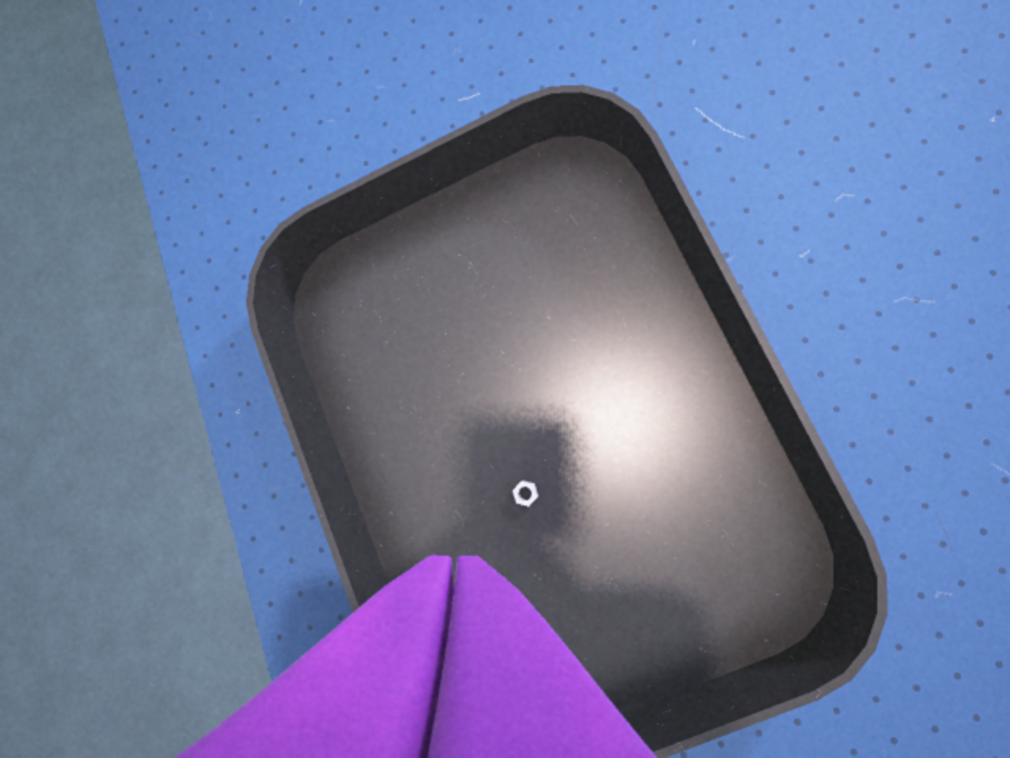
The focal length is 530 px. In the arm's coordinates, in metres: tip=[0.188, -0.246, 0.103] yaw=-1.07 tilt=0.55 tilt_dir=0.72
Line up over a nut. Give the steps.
Nut: at (524, 501)
Going straight down, the gripper lands at: (532, 493)
Gap right in the picture ≈ -0.003 m
Gap up in the picture ≈ -0.003 m
Picture right, in the arm's axes = (cos(yaw), sin(yaw)) = (cos(-1.07), sin(-1.07)) = (0.480, -0.877)
Picture up, in the arm's axes = (-sin(yaw), cos(yaw)) = (0.877, 0.480)
Move = gap right * picture right + gap up * picture up = -0.003 * (0.480, -0.877) + (-0.003) * (0.877, 0.480) = (-0.004, 0.001) m
Target = tip + move = (0.188, -0.246) + (-0.004, 0.001) = (0.184, -0.245) m
Distance to move = sqrt((-0.004)^2 + 0.001^2) = 0.004 m
Lined up before the move (within 0.02 m)? 0.004 < 0.02, so yes
